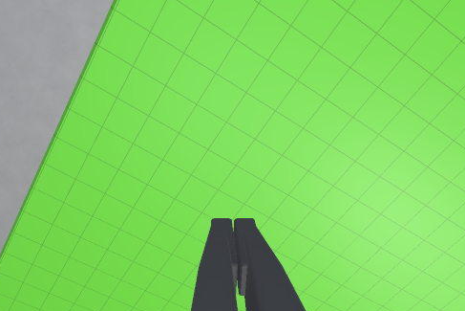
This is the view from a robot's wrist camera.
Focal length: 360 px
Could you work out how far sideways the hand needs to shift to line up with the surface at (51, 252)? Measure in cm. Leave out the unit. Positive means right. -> -11.5
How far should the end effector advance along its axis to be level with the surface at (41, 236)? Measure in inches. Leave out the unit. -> 3.9
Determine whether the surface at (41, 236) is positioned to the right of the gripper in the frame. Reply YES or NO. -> NO
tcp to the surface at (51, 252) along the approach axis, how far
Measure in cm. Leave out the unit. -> 10.0
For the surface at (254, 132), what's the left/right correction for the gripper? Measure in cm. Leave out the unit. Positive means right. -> 2.1
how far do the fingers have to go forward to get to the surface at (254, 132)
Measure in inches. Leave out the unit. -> 4.0
